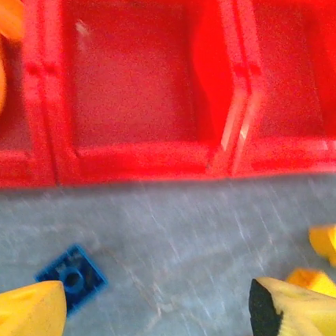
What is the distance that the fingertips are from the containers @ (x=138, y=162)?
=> 0.125 meters
